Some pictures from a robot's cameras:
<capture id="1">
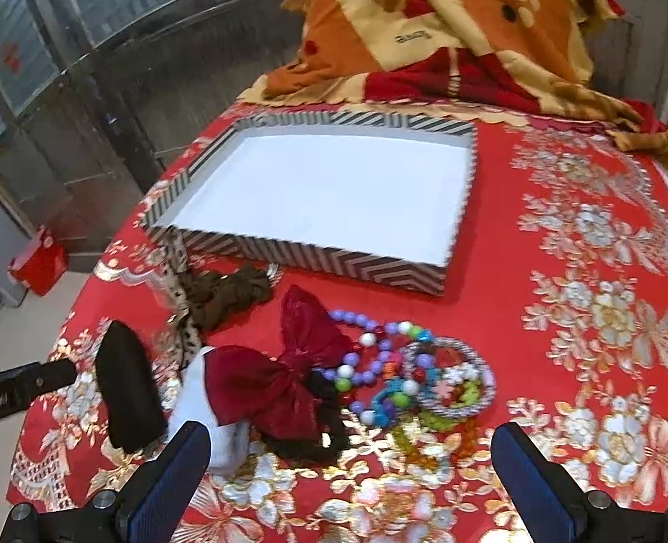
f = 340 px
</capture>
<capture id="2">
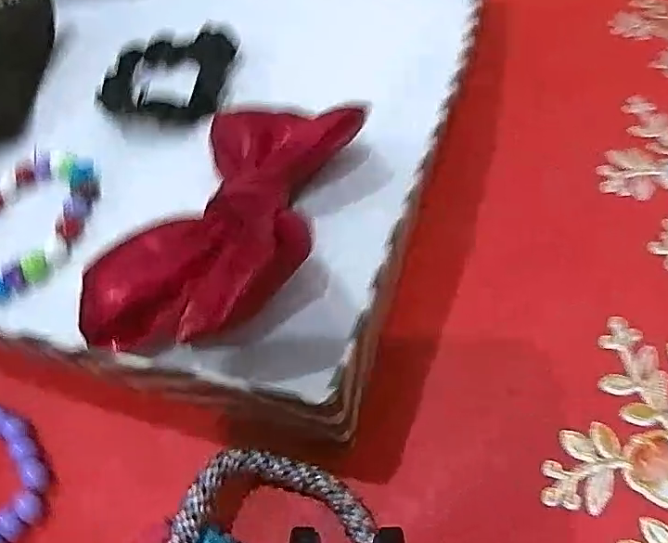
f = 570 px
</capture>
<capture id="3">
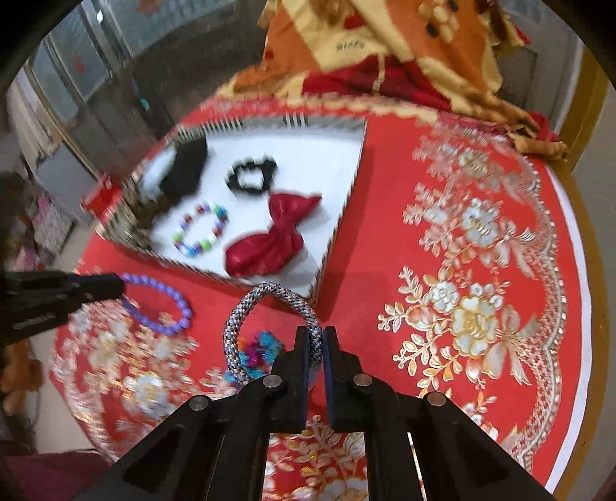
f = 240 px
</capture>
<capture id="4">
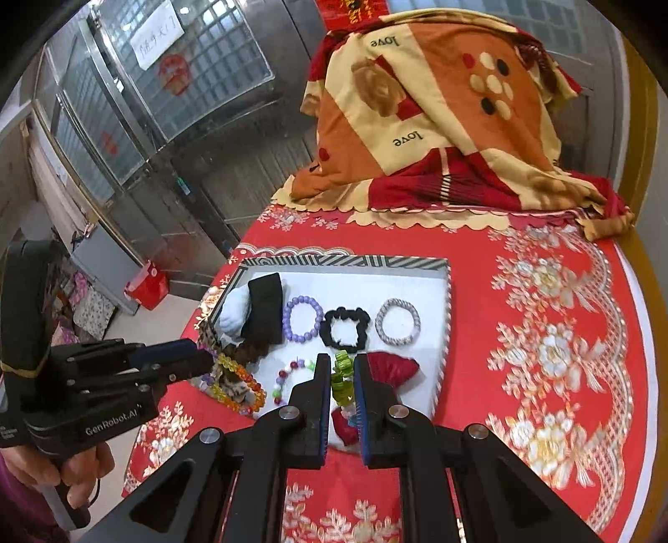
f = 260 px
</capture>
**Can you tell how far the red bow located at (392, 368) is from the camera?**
Depth: 253mm.

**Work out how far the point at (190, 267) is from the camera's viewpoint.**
1751mm or so.

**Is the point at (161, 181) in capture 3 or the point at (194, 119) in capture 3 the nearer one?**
The nearer one is the point at (161, 181) in capture 3.

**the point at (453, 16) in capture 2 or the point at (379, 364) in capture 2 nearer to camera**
That would be the point at (379, 364) in capture 2.

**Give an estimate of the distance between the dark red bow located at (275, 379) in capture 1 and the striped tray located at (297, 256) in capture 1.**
Roughly 111mm in a straight line.

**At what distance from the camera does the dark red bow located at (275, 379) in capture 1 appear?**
Estimated at 203mm.

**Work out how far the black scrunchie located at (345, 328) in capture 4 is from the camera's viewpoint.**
Around 320mm.

